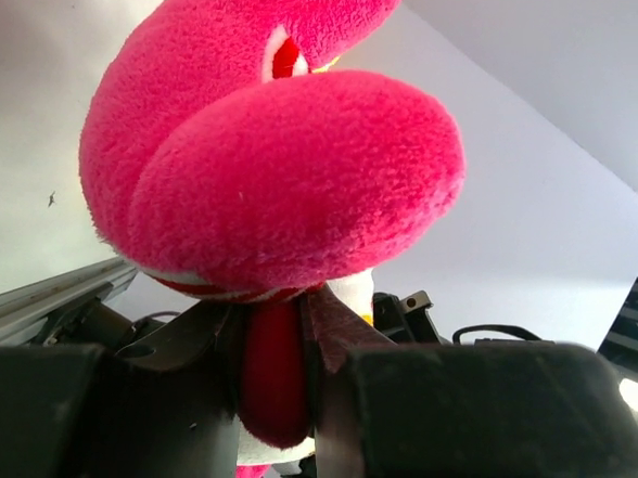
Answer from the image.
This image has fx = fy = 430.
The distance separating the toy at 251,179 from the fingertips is 7.7 cm.
